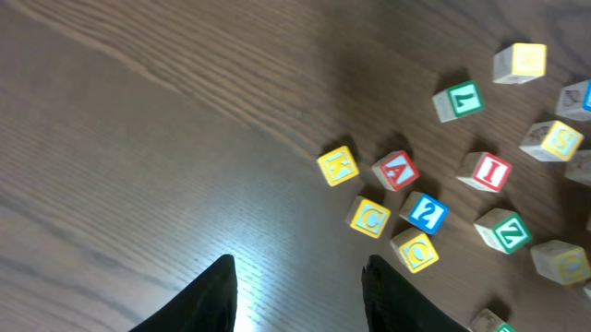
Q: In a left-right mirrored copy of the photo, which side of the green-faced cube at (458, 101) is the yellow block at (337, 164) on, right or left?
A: right
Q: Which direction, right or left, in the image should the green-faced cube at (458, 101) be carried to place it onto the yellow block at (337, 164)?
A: left
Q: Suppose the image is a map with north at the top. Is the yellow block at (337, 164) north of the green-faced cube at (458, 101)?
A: no
